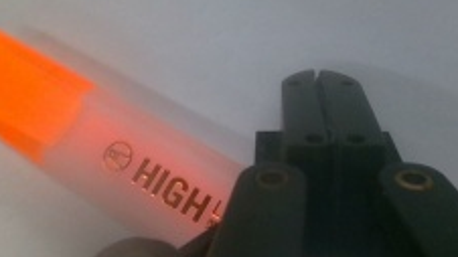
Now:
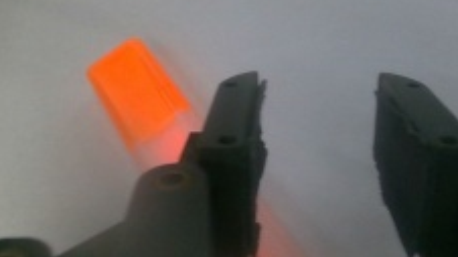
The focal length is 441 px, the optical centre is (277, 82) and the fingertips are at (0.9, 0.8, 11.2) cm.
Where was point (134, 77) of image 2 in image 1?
[10, 72]
